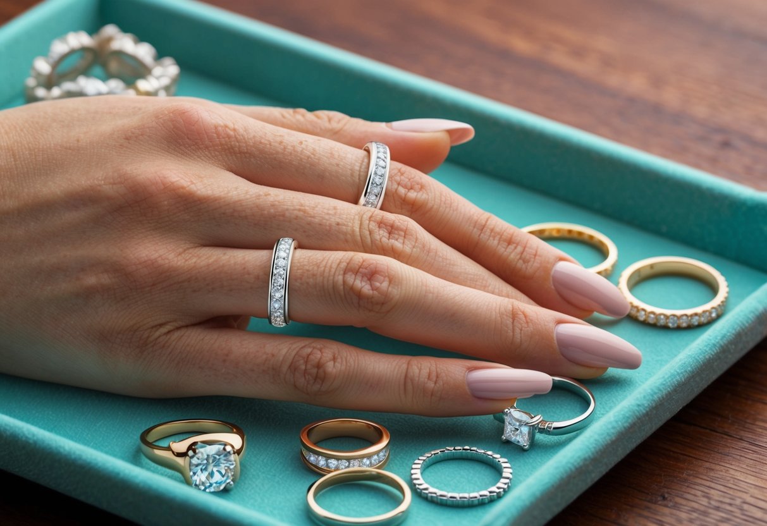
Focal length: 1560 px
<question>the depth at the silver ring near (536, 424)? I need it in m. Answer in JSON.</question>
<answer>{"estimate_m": 0.298}</answer>
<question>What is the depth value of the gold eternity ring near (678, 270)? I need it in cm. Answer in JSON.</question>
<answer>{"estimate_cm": 35.1}</answer>
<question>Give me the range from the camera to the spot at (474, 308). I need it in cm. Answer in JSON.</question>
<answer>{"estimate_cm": 31.4}</answer>
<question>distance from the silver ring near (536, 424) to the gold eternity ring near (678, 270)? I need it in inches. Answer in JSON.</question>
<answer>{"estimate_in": 2.8}</answer>
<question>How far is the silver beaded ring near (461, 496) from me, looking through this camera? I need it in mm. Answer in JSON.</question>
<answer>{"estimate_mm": 286}</answer>
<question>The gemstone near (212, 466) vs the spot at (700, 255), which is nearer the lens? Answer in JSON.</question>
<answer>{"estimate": "gemstone near (212, 466)"}</answer>
